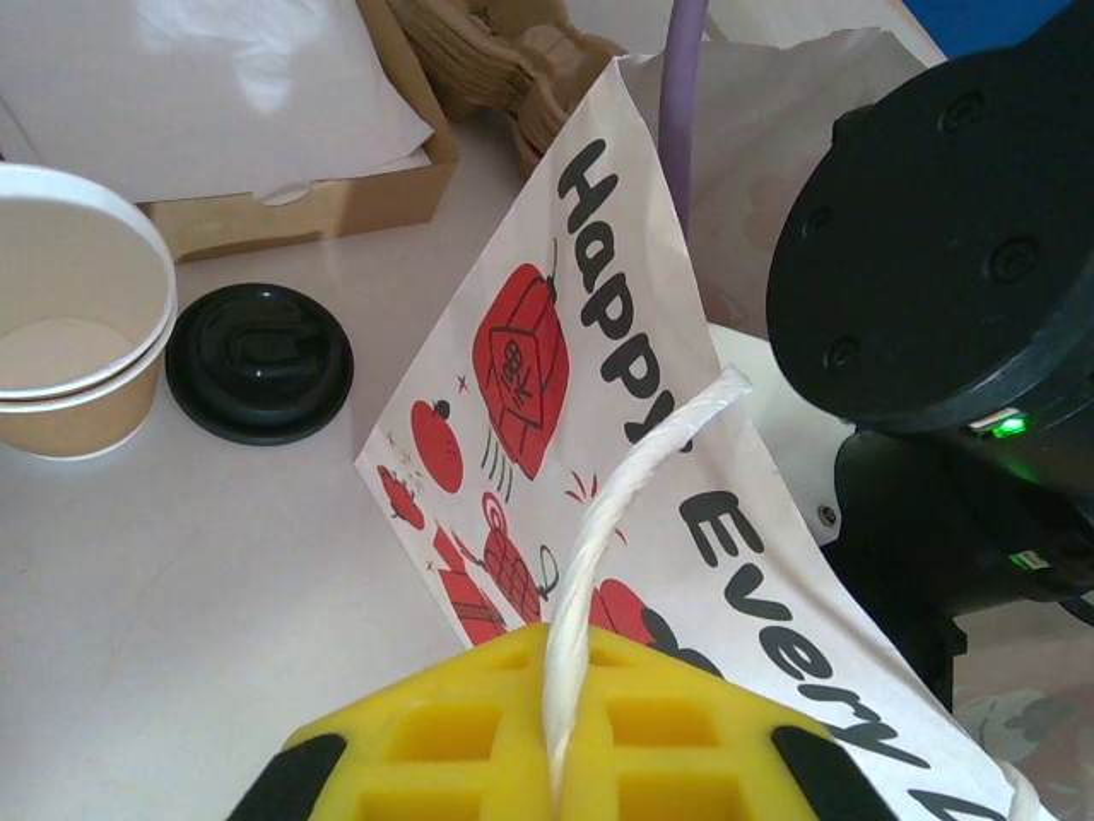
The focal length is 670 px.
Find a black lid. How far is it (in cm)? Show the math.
Pixel: (260, 358)
Edges: (259, 284), (259, 443)
Span in pixels = 443 - 284 = 159 px
Real span: about 8.3 cm
Depth = focal length * real span / span in pixels = 670 * 8.3 / 159 = 35.0 cm
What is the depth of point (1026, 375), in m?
0.08
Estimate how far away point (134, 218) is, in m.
0.24
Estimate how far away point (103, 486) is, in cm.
29.4
